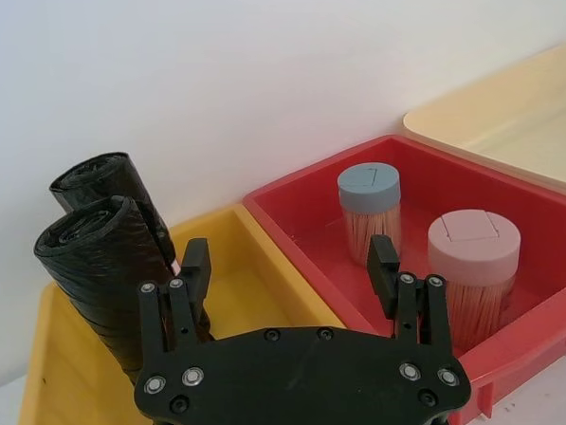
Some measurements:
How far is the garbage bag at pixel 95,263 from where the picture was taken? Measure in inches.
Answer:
6.2 inches
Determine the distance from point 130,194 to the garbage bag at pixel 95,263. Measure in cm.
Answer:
8.6 centimeters
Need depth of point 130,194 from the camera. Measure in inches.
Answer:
9.3 inches
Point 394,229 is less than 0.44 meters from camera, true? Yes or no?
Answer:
yes
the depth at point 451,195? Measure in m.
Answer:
0.355 meters
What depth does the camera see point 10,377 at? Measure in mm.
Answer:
325 millimeters
